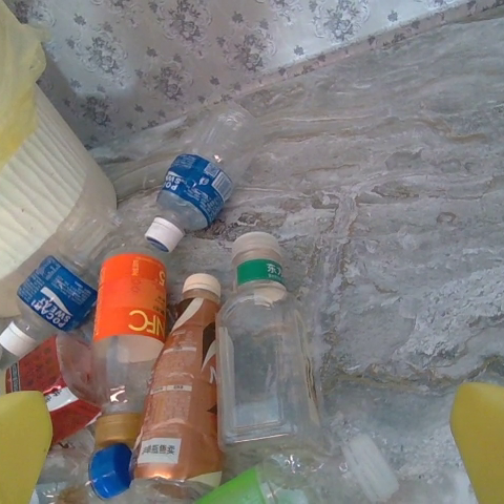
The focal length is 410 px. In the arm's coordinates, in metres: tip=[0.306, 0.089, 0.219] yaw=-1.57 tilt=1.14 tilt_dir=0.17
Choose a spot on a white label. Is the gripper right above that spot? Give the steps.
White label: at (156, 450)
Where the gripper would land: (362, 498)
Error right in the image ≈ -0.111 m
Error up in the image ≈ 0.028 m
Image right, in the arm's axes = (cos(yaw), sin(yaw)) = (cos(-1.57), sin(-1.57)) = (0.001, -1.000)
Image up, in the arm's axes = (-sin(yaw), cos(yaw)) = (1.000, 0.001)
Move = error right × image right + error up × image up = -0.111 × (0.001, -1.000) + 0.028 × (1.000, 0.001) = (0.028, 0.111) m
Target = tip + move = (0.306, 0.089) + (0.028, 0.111) = (0.334, 0.200) m
Length of the move = √(0.028² + 0.111²) = 0.114 m
Lined up (within 0.02 m)? 0.114 ≥ 0.02, so no
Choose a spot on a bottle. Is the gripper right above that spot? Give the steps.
Bottle: at (204, 175)
Where the gripper would land: (362, 498)
Error right in the image ≈ -0.093 m
Error up in the image ≈ 0.263 m
Image right, in the arm's axes = (cos(yaw), sin(yaw)) = (cos(-1.57), sin(-1.57)) = (0.001, -1.000)
Image up, in the arm's axes = (-sin(yaw), cos(yaw)) = (1.000, 0.001)
Move = error right × image right + error up × image up = -0.093 × (0.001, -1.000) + 0.263 × (1.000, 0.001) = (0.263, 0.093) m
Target = tip + move = (0.306, 0.089) + (0.263, 0.093) = (0.569, 0.182) m
Length of the move = √(0.263² + 0.093²) = 0.279 m
Lined up (within 0.02 m)? 0.279 ≥ 0.02, so no
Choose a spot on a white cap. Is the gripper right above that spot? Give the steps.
White cap: at (164, 235)
Where the gripper would land: (362, 498)
Error right in the image ≈ -0.139 m
Error up in the image ≈ 0.217 m
Image right, in the arm's axes = (cos(yaw), sin(yaw)) = (cos(-1.57), sin(-1.57)) = (0.001, -1.000)
Image up, in the arm's axes = (-sin(yaw), cos(yaw)) = (1.000, 0.001)
Move = error right × image right + error up × image up = -0.139 × (0.001, -1.000) + 0.217 × (1.000, 0.001) = (0.217, 0.139) m
Target = tip + move = (0.306, 0.089) + (0.217, 0.139) = (0.523, 0.228) m
Length of the move = √(0.217² + 0.139²) = 0.258 m
Lined up (within 0.02 m)? 0.258 ≥ 0.02, so no
